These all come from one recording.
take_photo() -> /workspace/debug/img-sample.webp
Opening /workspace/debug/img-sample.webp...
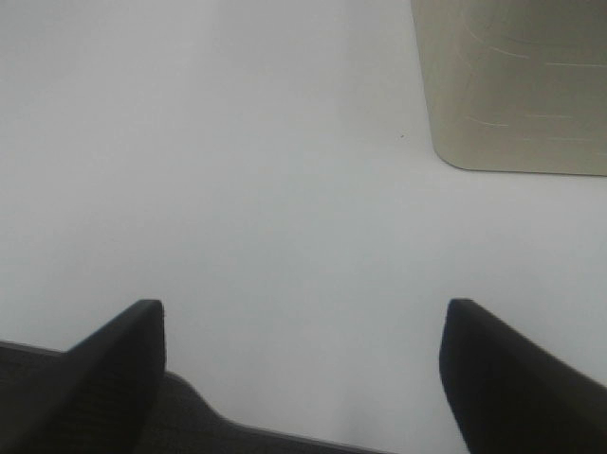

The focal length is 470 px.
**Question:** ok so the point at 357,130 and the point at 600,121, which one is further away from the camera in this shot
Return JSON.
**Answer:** {"value": "point at 357,130"}

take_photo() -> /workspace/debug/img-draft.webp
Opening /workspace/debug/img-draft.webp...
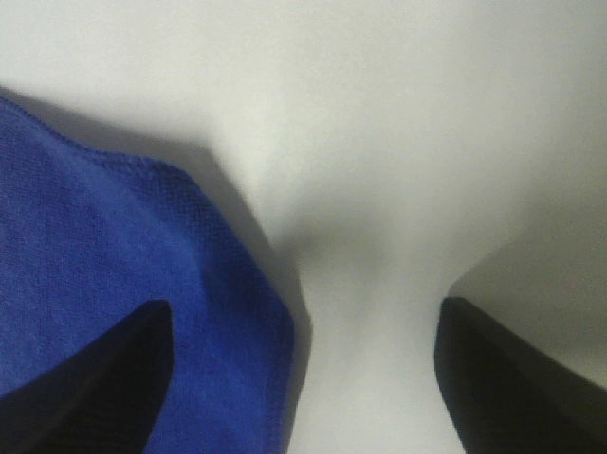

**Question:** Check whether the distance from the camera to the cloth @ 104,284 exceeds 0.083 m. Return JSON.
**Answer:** {"value": true}

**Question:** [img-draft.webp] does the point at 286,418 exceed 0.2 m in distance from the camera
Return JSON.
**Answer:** {"value": false}

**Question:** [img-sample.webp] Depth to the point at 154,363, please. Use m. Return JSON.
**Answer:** {"value_m": 0.111}

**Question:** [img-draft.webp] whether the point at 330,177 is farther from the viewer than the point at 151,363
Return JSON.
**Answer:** {"value": true}

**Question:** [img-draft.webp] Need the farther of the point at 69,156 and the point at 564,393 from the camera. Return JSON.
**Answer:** {"value": "point at 69,156"}

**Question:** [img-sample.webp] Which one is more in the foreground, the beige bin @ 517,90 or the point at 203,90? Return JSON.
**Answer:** {"value": "beige bin @ 517,90"}

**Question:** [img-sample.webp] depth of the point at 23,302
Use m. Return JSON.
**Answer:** {"value_m": 0.347}

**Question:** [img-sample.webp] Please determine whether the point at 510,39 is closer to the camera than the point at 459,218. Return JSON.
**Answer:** {"value": true}

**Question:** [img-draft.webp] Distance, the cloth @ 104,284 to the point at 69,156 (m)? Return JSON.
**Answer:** {"value_m": 0.044}

